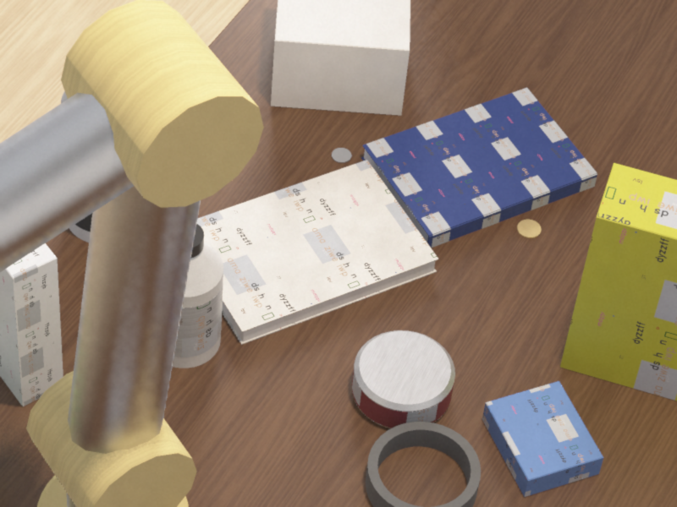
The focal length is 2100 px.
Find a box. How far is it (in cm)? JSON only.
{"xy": [341, 55], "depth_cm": 193.6}
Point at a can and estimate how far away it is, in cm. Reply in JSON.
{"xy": [403, 378], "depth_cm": 174.5}
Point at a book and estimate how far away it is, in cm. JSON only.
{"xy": [313, 250], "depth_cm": 185.2}
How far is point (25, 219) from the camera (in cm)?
130.8
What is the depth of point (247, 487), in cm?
170.6
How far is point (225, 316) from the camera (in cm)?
181.9
